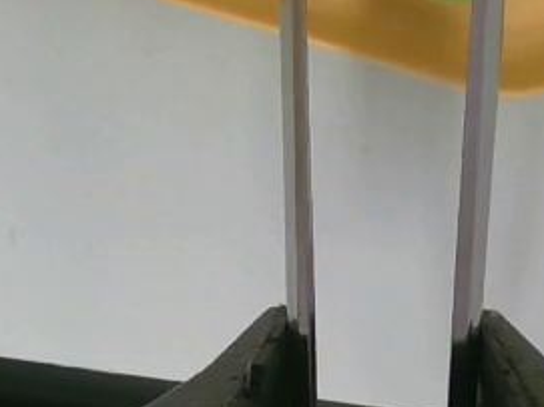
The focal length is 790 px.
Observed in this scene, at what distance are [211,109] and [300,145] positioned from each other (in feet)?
0.088

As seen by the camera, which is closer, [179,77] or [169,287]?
[179,77]

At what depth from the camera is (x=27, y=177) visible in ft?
0.826

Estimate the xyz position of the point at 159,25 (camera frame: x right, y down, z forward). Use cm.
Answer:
(-3.0, -4.8, 22.0)

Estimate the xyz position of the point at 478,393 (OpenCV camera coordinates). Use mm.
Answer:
(34, 31, 124)

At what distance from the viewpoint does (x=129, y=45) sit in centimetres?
22.5

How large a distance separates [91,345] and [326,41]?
5.59 inches

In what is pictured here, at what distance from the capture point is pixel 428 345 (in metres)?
0.253

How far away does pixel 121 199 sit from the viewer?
249 mm

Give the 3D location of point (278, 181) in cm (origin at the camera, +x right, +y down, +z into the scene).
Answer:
(0.2, -0.6, 23.5)

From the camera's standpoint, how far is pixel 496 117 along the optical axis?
21.3 centimetres

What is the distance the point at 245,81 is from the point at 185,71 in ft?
0.056

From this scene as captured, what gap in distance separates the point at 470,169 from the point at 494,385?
4.89 inches

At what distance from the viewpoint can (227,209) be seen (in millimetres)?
243

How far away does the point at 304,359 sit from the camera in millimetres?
141

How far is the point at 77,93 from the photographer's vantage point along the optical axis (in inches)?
9.25

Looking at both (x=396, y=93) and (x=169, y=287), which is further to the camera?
(x=169, y=287)

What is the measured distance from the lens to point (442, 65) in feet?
0.652

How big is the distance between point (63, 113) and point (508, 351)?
16.6 centimetres

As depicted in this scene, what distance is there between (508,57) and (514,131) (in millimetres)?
24
